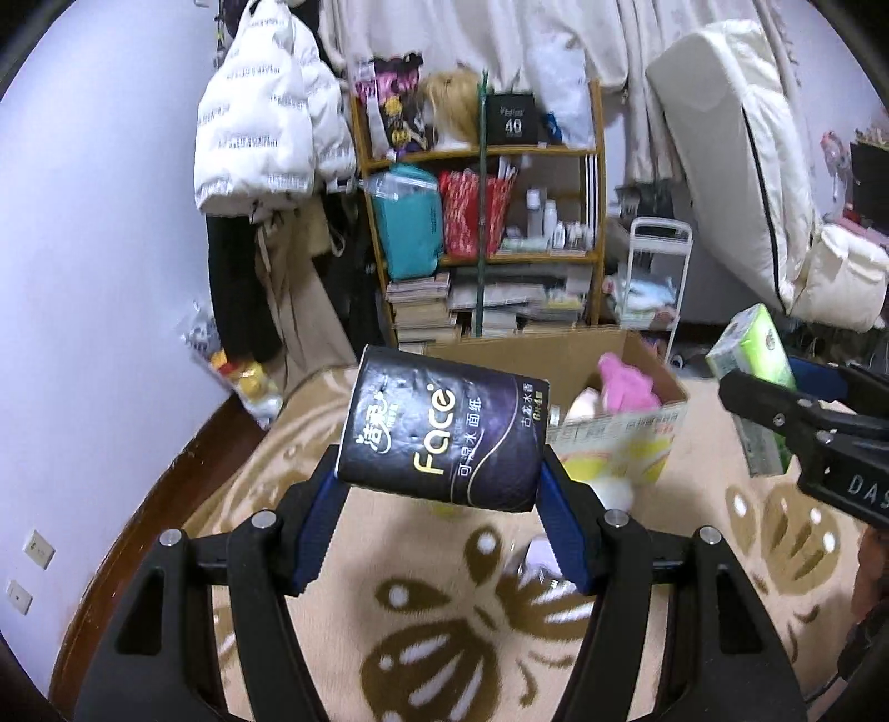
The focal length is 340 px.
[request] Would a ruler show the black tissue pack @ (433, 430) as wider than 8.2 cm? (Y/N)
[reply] N.
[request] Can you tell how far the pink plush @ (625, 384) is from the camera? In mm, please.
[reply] Maybe 296 mm.
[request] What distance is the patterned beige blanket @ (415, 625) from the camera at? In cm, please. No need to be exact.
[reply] It's about 22 cm away.
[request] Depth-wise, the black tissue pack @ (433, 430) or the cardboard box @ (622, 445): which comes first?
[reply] The black tissue pack is closest.
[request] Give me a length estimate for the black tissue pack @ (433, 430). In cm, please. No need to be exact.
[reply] About 6 cm, I think.
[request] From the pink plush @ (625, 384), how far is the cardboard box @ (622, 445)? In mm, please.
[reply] The distance is about 66 mm.
